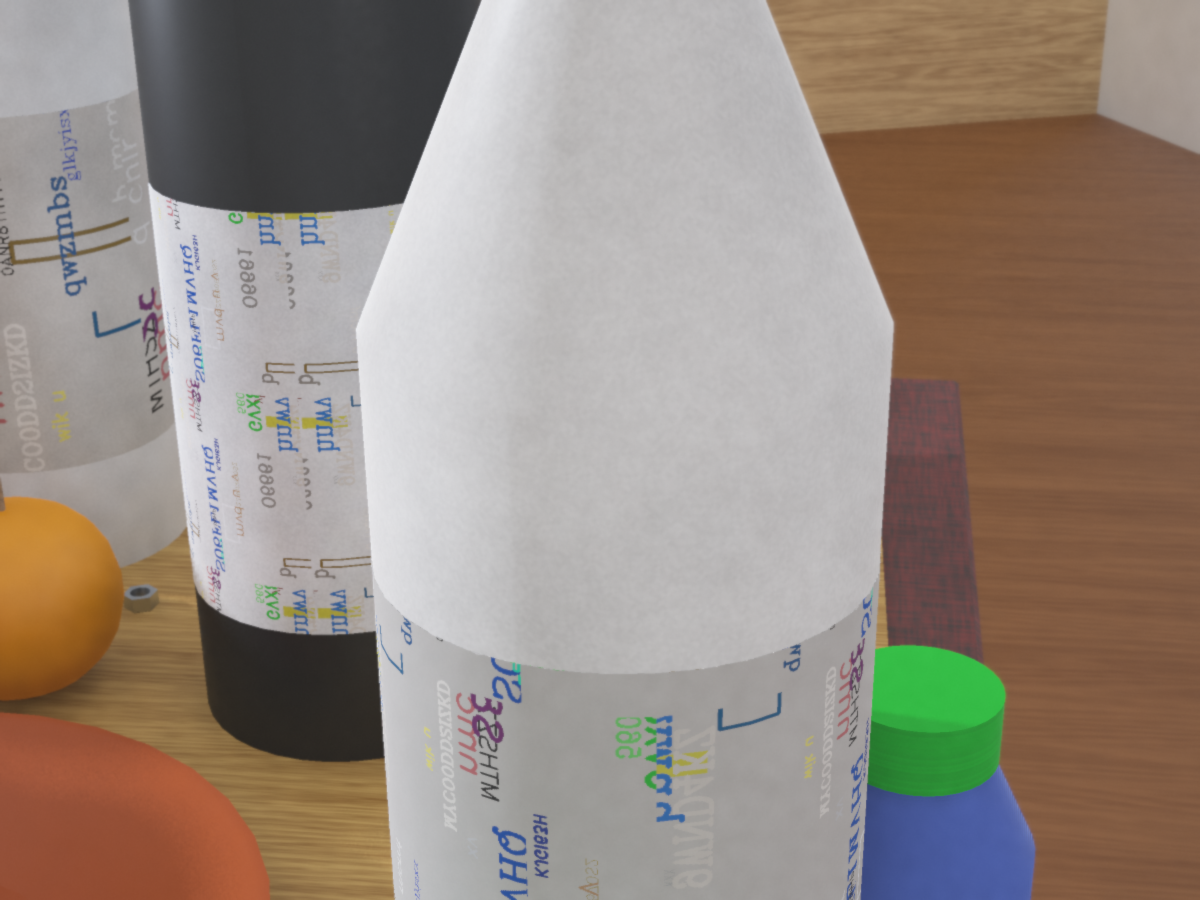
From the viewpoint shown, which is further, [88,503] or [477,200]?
[88,503]

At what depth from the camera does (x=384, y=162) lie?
0.419 meters

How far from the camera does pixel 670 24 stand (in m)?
0.214

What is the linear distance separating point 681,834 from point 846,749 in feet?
0.096

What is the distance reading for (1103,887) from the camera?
5.147 feet

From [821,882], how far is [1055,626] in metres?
1.829

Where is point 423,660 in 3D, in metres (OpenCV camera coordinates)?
(-0.024, 0.029, 0.242)

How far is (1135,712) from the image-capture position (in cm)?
183.9

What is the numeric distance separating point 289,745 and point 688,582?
0.281 metres

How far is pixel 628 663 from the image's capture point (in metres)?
0.227

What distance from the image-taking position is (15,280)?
53.9 cm

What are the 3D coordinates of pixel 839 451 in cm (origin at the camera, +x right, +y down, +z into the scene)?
(3.1, 0.0, 22.9)

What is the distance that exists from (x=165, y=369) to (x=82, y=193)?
7.4 centimetres

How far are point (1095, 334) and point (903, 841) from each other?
9.044 ft

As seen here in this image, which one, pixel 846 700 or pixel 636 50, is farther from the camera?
pixel 846 700

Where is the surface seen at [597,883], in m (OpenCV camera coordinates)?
(0.000, 0.060, 0.241)

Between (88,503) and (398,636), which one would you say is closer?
(398,636)

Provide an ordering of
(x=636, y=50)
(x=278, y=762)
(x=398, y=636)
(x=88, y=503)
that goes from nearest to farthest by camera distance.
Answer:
(x=636, y=50)
(x=398, y=636)
(x=278, y=762)
(x=88, y=503)

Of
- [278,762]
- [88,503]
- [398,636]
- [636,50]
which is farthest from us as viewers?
[88,503]

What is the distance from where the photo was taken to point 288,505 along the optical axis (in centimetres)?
44.9

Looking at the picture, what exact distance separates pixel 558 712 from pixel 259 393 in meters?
0.227

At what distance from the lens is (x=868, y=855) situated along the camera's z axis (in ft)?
1.005

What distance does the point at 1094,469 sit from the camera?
2420 mm
